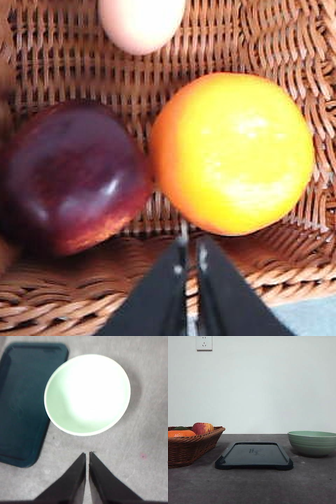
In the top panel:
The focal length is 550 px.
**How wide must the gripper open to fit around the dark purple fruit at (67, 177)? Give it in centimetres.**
6.5 cm.

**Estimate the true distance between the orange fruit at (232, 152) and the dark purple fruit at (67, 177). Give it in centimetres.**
7.1 cm.

